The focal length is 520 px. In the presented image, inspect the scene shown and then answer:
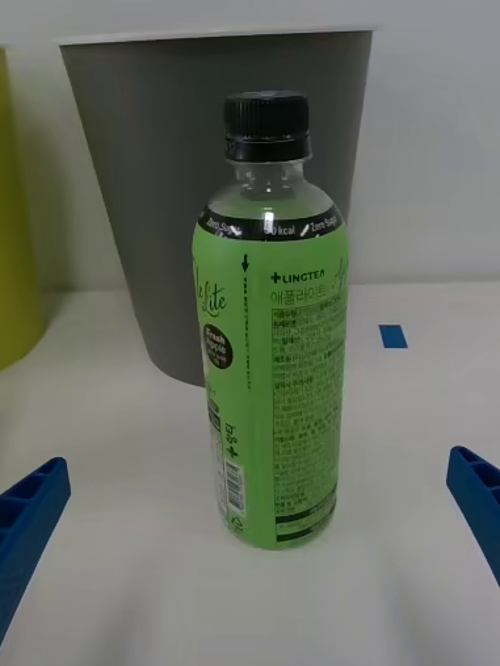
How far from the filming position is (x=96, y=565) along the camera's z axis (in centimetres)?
25.5

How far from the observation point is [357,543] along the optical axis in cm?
25.9

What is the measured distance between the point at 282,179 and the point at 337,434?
122 millimetres

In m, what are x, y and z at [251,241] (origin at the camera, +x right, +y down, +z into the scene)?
(0.000, -0.032, 0.178)

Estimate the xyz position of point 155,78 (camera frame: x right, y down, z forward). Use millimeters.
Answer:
(-48, -130, 259)

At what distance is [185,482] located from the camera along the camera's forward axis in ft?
0.985

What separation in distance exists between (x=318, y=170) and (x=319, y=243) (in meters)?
0.141

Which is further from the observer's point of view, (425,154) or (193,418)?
(425,154)

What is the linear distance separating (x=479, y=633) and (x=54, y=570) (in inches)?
7.72

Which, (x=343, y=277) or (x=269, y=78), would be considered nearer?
(x=343, y=277)

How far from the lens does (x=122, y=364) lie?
16.20 inches

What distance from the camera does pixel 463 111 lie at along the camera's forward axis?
433 millimetres

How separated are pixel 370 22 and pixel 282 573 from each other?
0.404 meters

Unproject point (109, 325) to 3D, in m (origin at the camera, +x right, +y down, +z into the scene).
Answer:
(-0.127, -0.007, 0.469)

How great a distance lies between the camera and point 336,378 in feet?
0.719

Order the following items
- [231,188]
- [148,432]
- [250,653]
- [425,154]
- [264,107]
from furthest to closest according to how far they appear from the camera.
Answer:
1. [425,154]
2. [148,432]
3. [250,653]
4. [231,188]
5. [264,107]

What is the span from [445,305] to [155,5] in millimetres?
356

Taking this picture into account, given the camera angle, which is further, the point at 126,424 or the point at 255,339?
the point at 126,424

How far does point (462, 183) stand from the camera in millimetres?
467

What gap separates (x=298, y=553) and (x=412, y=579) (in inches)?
2.15

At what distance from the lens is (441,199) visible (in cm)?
47.5

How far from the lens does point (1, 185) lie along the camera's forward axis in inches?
14.51

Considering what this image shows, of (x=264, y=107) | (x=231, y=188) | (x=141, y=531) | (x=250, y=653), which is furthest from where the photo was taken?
(x=141, y=531)
